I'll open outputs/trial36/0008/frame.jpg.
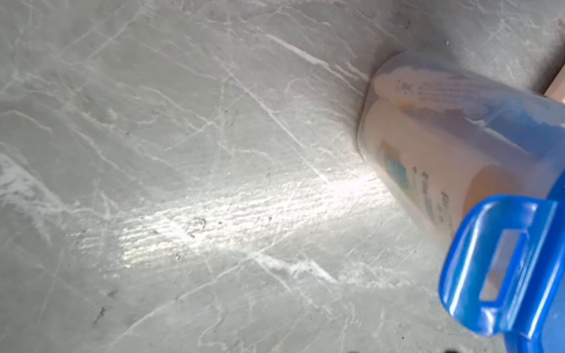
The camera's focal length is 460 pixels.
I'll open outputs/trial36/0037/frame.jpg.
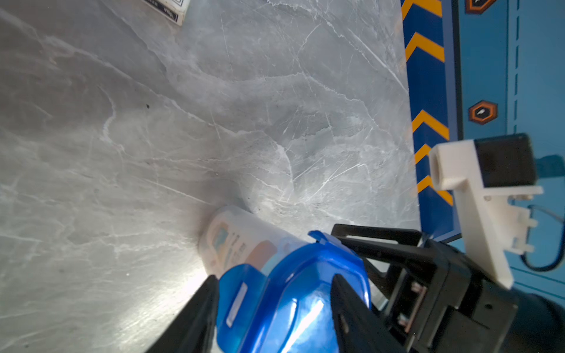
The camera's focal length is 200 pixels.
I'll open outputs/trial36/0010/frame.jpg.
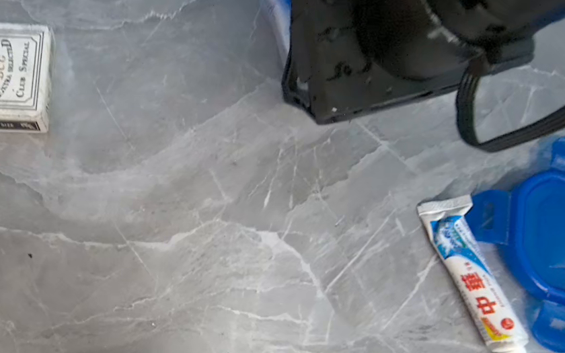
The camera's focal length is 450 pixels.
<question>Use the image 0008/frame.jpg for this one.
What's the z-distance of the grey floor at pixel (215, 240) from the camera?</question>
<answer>24.6 cm, roughly.</answer>
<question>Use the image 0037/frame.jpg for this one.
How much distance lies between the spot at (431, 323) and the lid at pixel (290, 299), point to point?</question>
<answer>~8.5 cm</answer>
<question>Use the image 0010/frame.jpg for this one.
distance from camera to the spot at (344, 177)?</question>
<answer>Roughly 32.2 cm.</answer>
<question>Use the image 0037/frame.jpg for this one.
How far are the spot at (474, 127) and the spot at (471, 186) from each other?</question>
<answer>I'd say 43.0 cm.</answer>
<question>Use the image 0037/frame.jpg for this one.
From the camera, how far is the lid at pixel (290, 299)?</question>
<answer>Maybe 9.2 cm.</answer>
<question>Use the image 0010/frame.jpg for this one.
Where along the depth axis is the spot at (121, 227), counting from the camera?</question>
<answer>Looks like 26.7 cm.</answer>
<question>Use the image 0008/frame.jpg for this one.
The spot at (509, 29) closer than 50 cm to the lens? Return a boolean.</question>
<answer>true</answer>
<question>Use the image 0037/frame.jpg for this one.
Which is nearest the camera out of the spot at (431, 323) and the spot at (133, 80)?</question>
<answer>That's the spot at (431, 323).</answer>
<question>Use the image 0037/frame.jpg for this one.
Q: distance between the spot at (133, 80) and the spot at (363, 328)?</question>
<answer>They're about 22.4 cm apart.</answer>
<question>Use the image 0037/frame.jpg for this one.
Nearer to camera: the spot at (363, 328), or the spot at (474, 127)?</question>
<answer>Looks like the spot at (363, 328).</answer>
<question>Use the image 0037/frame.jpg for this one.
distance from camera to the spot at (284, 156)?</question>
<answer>Depth: 26.4 cm.</answer>
